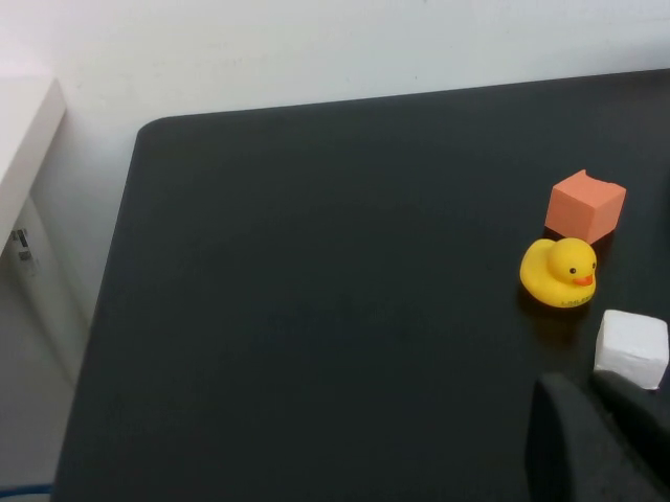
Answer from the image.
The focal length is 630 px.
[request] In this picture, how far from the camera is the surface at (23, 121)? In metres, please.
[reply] It's roughly 0.62 m from the lens.
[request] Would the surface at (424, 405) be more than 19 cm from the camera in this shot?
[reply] yes
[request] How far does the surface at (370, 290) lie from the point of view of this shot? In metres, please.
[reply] Looks like 0.47 m.
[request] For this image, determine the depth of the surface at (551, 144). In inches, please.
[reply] Its depth is about 24 in.
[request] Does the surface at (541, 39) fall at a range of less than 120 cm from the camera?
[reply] yes
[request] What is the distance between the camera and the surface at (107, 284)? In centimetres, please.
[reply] 49 cm.
